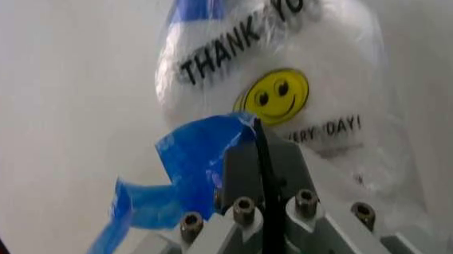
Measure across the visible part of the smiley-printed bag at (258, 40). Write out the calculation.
True size ≈ 32.7 cm
Edges: (171, 12), (388, 83)
Size in the image = √((388 − 171)² + (83 − 12)²) = 228 px
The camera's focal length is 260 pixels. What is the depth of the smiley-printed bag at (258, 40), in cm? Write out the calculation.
Distance from the camera = focal length × true size / size in the image = 260 × 32.7 / 228 = 37.3 cm
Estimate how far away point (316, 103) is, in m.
0.374
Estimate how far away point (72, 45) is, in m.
0.505
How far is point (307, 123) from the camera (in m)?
0.385
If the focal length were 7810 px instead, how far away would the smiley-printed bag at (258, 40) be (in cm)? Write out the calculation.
Distance from the camera = focal length × true size / size in the image = 7810 × 32.7 / 228 = 1120.1 cm
